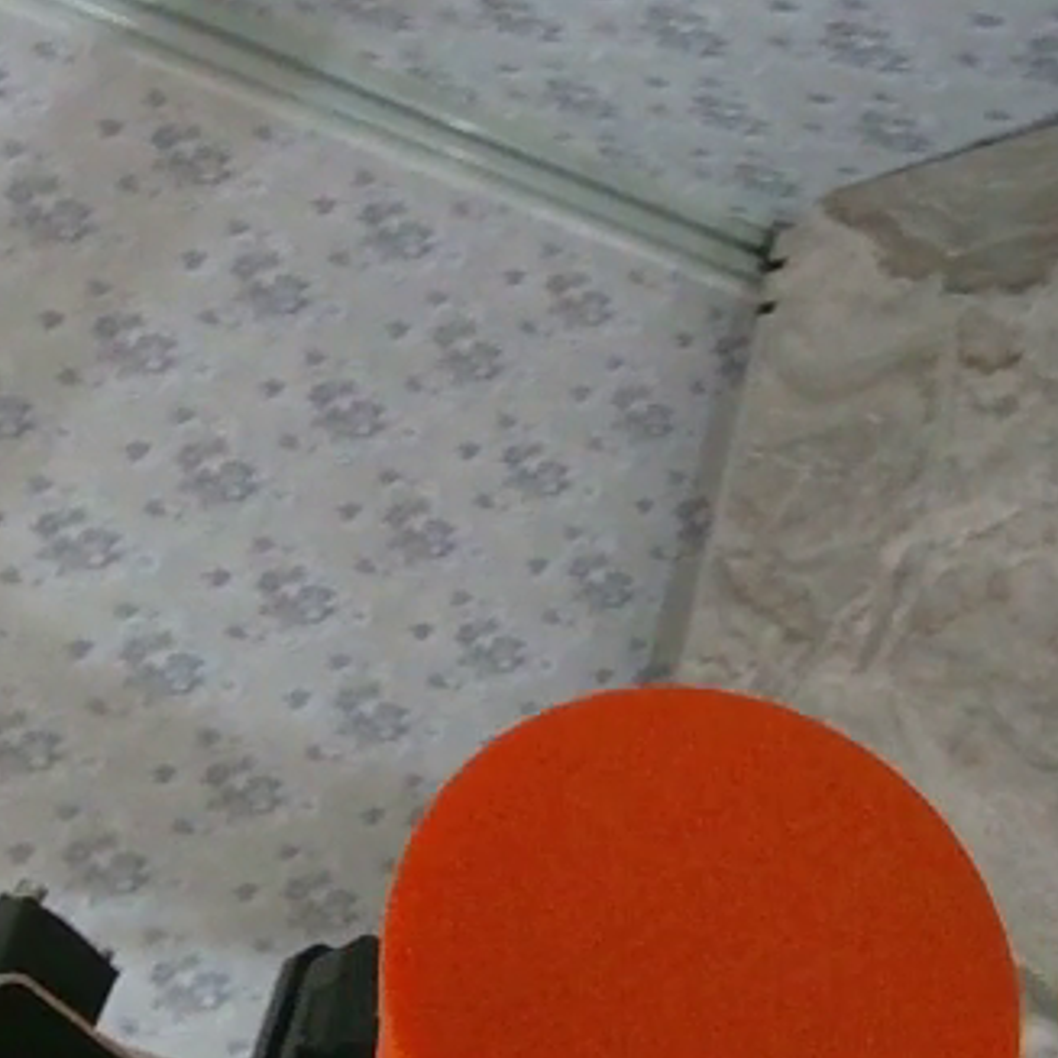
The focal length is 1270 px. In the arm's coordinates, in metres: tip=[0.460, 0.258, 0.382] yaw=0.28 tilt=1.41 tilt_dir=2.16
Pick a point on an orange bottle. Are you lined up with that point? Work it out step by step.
Orange bottle: pixel (700, 998)
Where the gripper would land if it went straight down: (509, 962)
Gap right in the picture ≈ 0.005 m
Gap up in the picture ≈ -0.003 m
Picture right, in the arm's axes = (cos(yaw), sin(yaw)) = (cos(0.28), sin(0.28)) = (0.961, 0.276)
Picture up, in the arm's axes = (-sin(yaw), cos(yaw)) = (-0.276, 0.961)
Move = gap right * picture right + gap up * picture up = 0.005 * (0.961, 0.276) + (-0.003) * (-0.276, 0.961) = (0.006, -0.002) m
Goal = tip + move = (0.460, 0.258) + (0.006, -0.002) = (0.466, 0.256) m
Length of the move = sqrt(0.006^2 + (-0.002)^2) = 0.006 m
Lined up (within 0.02 m)? 0.006 < 0.02, so yes
